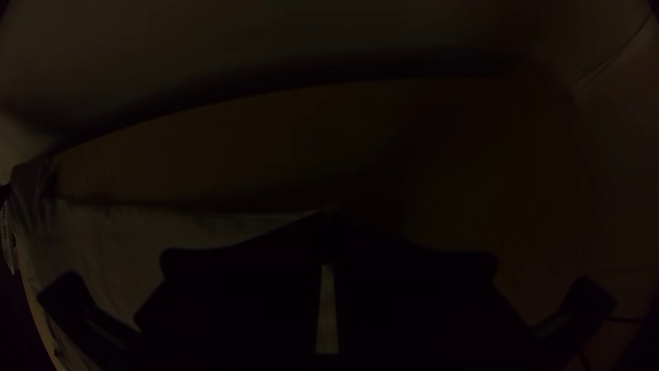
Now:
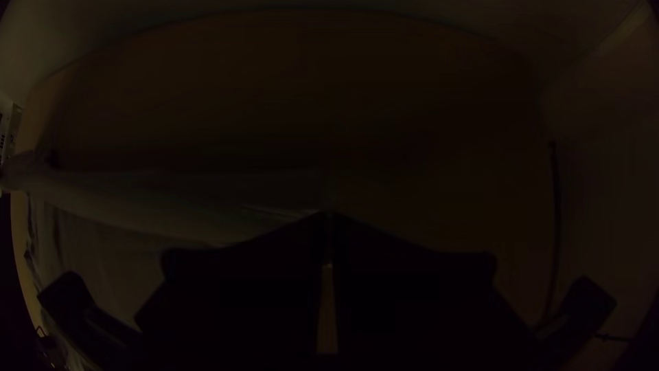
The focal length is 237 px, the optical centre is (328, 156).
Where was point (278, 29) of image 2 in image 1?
[263, 130]
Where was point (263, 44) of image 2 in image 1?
[246, 165]
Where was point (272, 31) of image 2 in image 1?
[254, 137]
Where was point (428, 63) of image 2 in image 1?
[493, 151]
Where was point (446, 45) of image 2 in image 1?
[508, 107]
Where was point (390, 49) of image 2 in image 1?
[445, 140]
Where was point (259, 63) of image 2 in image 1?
[247, 205]
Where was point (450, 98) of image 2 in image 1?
[520, 199]
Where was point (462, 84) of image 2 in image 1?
[531, 169]
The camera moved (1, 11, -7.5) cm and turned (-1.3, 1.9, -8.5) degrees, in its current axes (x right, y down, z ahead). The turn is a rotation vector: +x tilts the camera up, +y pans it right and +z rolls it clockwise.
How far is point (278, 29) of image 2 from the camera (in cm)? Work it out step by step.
Same point in image 1: (263, 130)
Lens distortion: too large to triangulate
Depth by eye: about 22.3 cm
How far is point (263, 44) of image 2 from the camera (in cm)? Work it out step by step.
Same point in image 1: (246, 165)
Lens distortion: too large to triangulate
Depth by eye: about 21.7 cm
